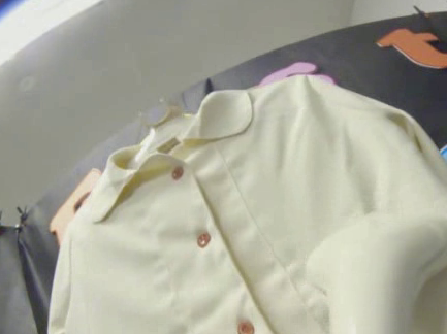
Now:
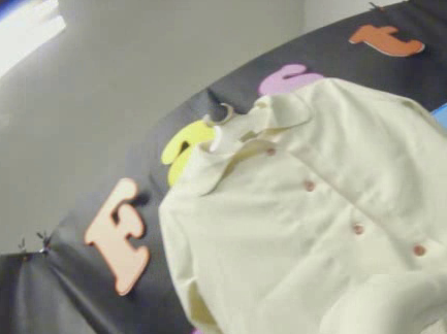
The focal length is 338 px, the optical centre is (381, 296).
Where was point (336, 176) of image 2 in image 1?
[244, 231]
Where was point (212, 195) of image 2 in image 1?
[103, 224]
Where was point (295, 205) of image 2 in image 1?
[178, 266]
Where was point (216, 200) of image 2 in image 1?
[104, 233]
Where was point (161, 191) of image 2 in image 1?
hidden
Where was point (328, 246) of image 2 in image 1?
out of view
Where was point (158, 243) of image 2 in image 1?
hidden
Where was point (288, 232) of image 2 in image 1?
[157, 306]
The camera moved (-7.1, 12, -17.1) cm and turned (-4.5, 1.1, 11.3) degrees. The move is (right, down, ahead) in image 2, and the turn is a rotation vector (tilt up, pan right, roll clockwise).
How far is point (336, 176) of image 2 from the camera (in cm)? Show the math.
In image 1: (244, 231)
Lens distortion: too large to triangulate
Estimated depth ~ 41.9 cm
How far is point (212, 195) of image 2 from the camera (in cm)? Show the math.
In image 1: (103, 224)
Lens distortion: too large to triangulate
Estimated depth ~ 42.5 cm
